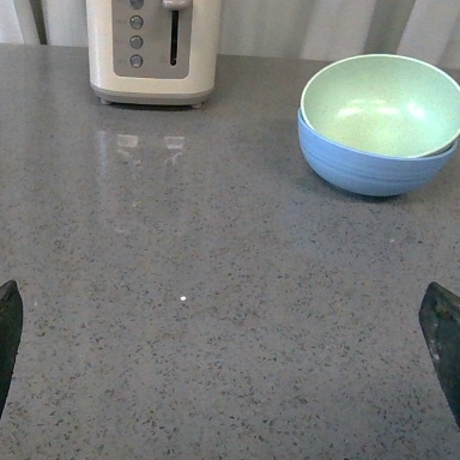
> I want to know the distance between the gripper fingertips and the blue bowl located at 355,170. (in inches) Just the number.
12.3
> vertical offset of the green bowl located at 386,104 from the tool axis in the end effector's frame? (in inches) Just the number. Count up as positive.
-3.1
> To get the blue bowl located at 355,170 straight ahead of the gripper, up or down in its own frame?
down
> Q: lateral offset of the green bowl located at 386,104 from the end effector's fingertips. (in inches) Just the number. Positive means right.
7.7
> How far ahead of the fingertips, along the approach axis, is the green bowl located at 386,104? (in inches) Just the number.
14.1
